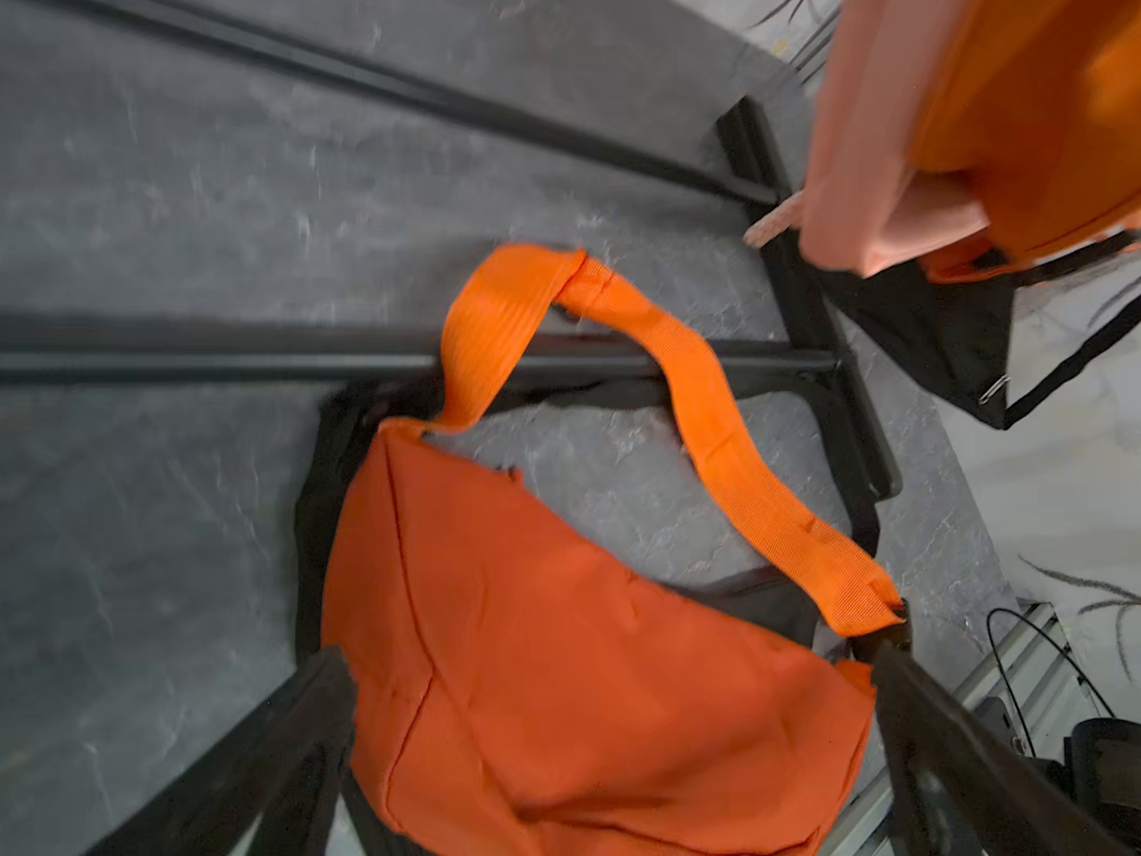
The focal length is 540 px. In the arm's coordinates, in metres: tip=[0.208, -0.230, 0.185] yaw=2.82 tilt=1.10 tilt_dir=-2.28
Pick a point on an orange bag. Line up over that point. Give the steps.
Orange bag: pixel (581, 713)
Going straight down, the gripper lands at: (393, 679)
Gap right in the picture ≈ 0.085 m
Gap up in the picture ≈ -0.011 m
Picture right, in the arm's axes = (cos(yaw), sin(yaw)) = (cos(2.82), sin(2.82)) = (-0.949, 0.316)
Picture up, in the arm's axes = (-sin(yaw), cos(yaw)) = (-0.316, -0.949)
Move = gap right × picture right + gap up × picture up = 0.085 × (-0.949, 0.316) + (-0.011) × (-0.316, -0.949) = (-0.077, 0.037) m
Target = tip + move = (0.208, -0.230) + (-0.077, 0.037) = (0.131, -0.193) m
Length of the move = √((-0.077)² + 0.037²) = 0.085 m
Lined up to begin with (within 0.02 m)? 0.085 ≥ 0.02, so no
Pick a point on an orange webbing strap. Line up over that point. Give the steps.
Orange webbing strap: pixel (528, 277)
Going straight down, the gripper lands at: (393, 679)
Gap right in the picture ≈ 0.029 m
Gap up in the picture ≈ 0.163 m
Picture right, in the arm's axes = (cos(yaw), sin(yaw)) = (cos(2.82), sin(2.82)) = (-0.949, 0.316)
Picture up, in the arm's axes = (-sin(yaw), cos(yaw)) = (-0.316, -0.949)
Move = gap right × picture right + gap up × picture up = 0.029 × (-0.949, 0.316) + 0.163 × (-0.316, -0.949) = (-0.079, -0.146) m
Target = tip + move = (0.208, -0.230) + (-0.079, -0.146) = (0.129, -0.376) m
Length of the move = √((-0.079)² + (-0.146)²) = 0.166 m
Lined up to begin with (within 0.02 m)? 0.166 ≥ 0.02, so no
